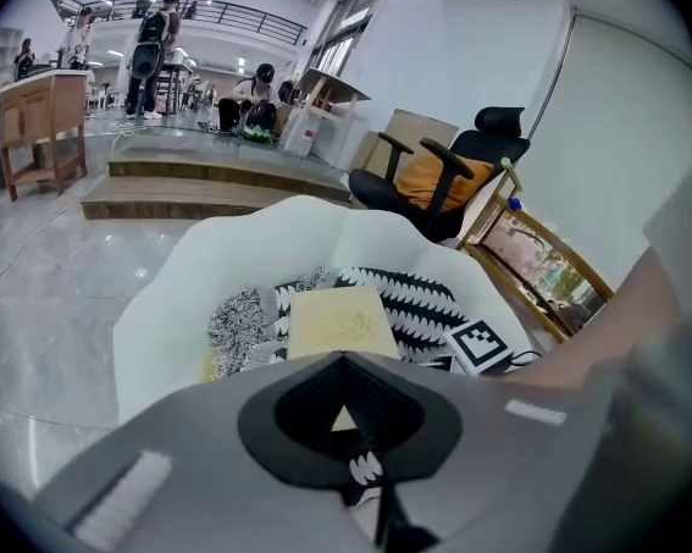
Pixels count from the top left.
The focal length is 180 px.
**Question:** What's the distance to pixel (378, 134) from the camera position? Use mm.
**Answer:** 886

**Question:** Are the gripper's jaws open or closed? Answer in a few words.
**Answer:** Open, with a visible gap.

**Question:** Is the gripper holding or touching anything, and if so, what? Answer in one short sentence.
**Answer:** The gripper does not appear to be holding anything.

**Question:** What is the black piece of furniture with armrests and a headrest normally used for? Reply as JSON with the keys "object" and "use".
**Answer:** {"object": "office chair", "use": "sitting on, usually at a desk"}

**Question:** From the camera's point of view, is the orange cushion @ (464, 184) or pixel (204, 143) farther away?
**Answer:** pixel (204, 143)

